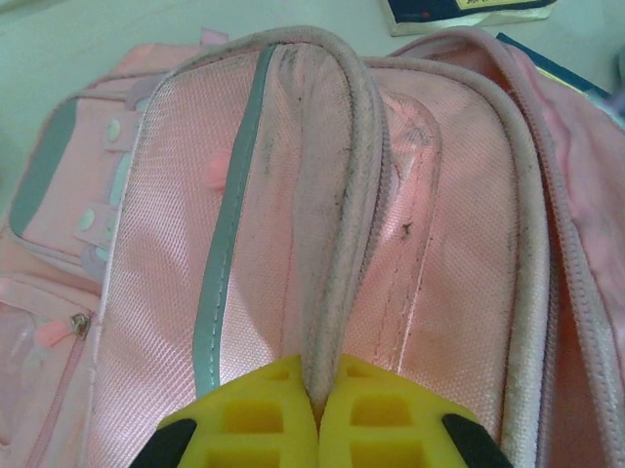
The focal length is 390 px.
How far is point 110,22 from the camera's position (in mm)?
406

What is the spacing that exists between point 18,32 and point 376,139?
48.9 centimetres

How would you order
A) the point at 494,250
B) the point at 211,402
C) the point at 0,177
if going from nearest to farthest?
the point at 211,402, the point at 494,250, the point at 0,177

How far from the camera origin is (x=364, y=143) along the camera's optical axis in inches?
3.29

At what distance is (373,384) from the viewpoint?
0.243 ft

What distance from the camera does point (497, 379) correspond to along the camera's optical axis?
0.285ft

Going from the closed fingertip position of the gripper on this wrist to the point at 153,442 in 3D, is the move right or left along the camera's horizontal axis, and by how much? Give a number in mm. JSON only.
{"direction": "left", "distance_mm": 26}

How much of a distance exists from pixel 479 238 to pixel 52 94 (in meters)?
0.434

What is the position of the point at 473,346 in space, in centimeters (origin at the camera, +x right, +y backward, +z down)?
(3.8, -9.1, 2.7)

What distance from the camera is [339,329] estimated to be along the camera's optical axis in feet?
0.254

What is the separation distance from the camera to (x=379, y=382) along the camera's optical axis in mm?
75

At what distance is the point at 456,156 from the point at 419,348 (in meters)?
0.053

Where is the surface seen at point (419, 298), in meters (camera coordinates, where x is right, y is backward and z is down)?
(0.028, -0.101, 0.017)

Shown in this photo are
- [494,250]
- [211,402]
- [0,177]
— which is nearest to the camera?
[211,402]

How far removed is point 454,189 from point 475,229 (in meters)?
0.012

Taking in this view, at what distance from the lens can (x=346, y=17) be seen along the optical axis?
16.52 inches

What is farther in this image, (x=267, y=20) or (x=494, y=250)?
(x=267, y=20)

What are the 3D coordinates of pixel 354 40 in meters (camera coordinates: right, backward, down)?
(0.045, -0.410, -0.208)

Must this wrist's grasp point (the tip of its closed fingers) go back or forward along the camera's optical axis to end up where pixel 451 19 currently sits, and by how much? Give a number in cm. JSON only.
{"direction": "forward", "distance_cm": 31.6}

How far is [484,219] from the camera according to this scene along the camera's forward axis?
0.321 ft

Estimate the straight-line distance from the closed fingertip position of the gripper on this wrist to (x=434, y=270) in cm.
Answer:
4.0

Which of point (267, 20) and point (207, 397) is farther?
point (267, 20)

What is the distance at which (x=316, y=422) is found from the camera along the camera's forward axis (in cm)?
6.3

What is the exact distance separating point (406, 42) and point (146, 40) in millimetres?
275

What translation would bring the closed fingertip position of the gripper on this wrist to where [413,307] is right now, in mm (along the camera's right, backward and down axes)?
(25, -8, -15)

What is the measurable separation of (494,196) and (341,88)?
48 mm

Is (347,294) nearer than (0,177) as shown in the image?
Yes
